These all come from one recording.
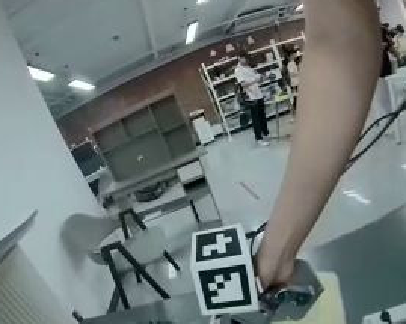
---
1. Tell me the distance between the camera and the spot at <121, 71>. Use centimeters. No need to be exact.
486 centimeters
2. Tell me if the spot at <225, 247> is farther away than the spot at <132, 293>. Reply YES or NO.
NO
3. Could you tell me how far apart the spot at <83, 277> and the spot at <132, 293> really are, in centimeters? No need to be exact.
52 centimeters
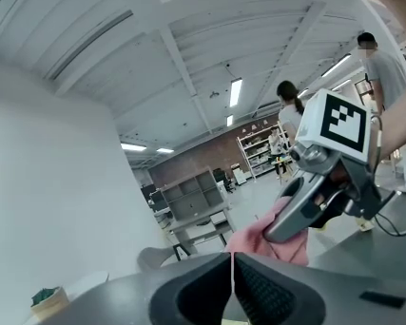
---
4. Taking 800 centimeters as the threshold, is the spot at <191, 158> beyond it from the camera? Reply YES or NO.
NO
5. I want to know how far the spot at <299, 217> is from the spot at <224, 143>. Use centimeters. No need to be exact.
485 centimeters
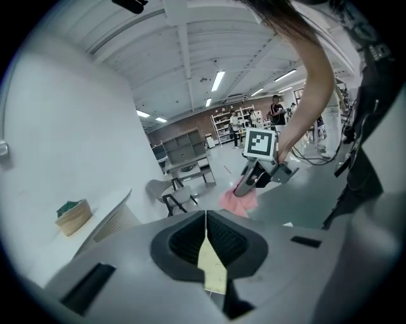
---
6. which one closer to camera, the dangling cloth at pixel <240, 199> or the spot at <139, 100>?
the dangling cloth at pixel <240, 199>
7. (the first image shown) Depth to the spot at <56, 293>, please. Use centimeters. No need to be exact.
89 centimeters
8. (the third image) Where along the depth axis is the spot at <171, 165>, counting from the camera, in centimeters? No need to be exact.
222 centimeters
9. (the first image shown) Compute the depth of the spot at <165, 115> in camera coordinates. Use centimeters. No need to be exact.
214 centimeters
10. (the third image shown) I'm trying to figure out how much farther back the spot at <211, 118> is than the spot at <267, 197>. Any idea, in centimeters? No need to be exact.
370 centimeters
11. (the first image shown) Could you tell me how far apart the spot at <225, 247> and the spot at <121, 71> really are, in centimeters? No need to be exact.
540 centimeters
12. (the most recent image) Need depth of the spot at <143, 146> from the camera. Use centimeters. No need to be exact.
154 centimeters
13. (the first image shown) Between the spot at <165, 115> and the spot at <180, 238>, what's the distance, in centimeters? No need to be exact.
120 centimeters
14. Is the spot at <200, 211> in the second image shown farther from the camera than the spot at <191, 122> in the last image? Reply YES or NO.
NO
